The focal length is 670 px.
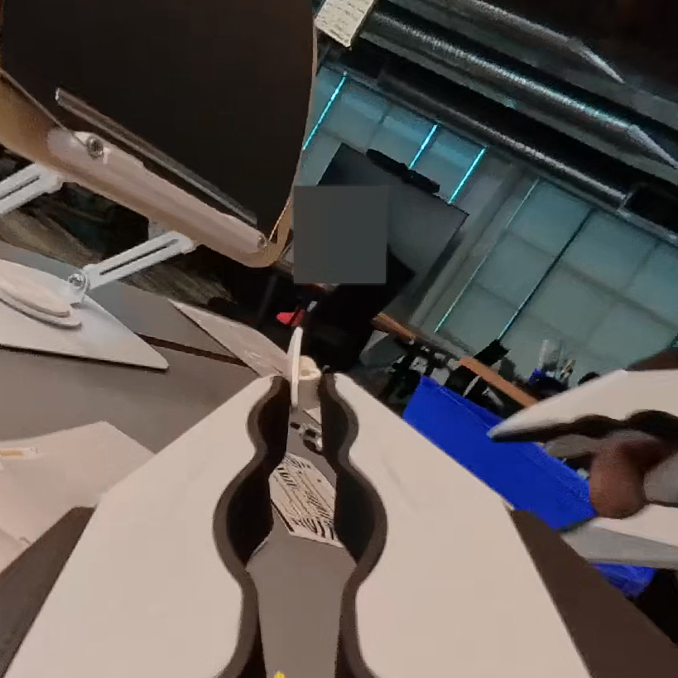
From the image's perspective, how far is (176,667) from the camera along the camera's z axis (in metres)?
0.066

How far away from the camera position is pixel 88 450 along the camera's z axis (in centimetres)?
36.0

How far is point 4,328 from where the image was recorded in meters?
0.452

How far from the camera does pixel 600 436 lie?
0.902ft

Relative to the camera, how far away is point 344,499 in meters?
0.101

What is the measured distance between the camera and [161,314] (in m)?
0.791

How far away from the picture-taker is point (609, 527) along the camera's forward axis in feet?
0.794
